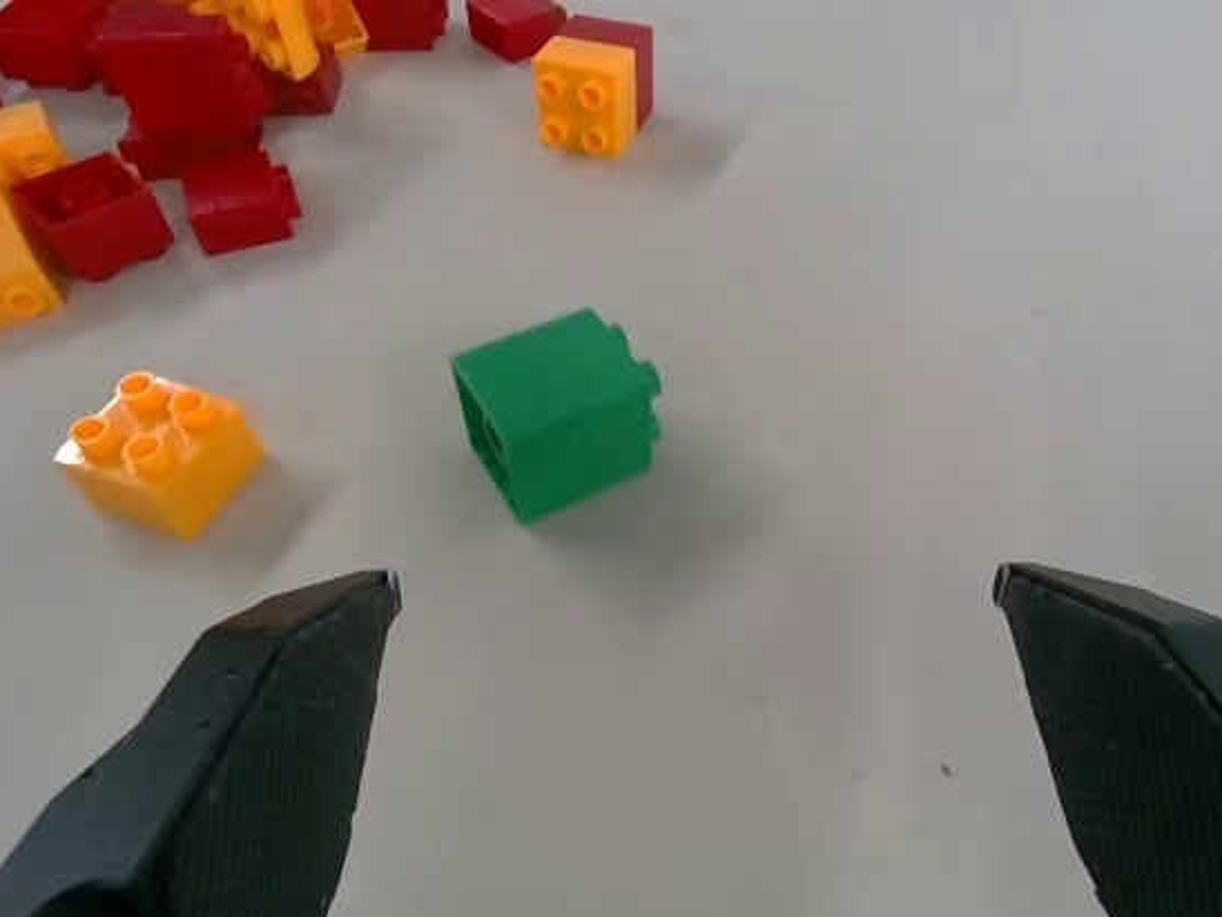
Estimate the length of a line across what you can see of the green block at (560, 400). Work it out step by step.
Actual size ≈ 4.1 cm
Endpoints: (529, 331), (600, 490)
Size in the image = √((600 − 529)² + (490 − 331)²) = 174 px
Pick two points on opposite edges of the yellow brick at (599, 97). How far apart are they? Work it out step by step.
Actual size ≈ 3.2 cm
Endpoints: (538, 97), (634, 97)
Size in the image = 634 − 538 = 96 px
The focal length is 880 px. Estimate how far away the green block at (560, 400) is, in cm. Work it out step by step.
Distance = focal length × actual size / size in the image = 880 × 4.1 / 174 = 20.7 cm
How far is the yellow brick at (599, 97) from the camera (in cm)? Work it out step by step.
Distance = focal length × actual size / size in the image = 880 × 3.2 / 96 = 29.3 cm
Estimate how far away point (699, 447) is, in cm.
22.6
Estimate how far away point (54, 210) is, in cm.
25.9
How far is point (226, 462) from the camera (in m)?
0.208
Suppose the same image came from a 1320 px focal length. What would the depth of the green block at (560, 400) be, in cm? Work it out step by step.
Distance = focal length × actual size / size in the image = 1320 × 4.1 / 174 = 31.1 cm
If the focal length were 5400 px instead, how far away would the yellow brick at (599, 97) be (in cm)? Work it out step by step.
Distance = focal length × actual size / size in the image = 5400 × 3.2 / 96 = 180.0 cm
